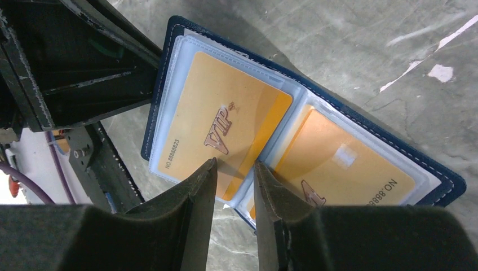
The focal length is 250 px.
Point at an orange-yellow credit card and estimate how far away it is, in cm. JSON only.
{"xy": [231, 108], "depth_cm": 13.5}
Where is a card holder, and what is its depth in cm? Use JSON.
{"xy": [437, 180], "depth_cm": 9.7}
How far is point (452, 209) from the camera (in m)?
0.101
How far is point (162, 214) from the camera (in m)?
0.066
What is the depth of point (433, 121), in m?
0.098
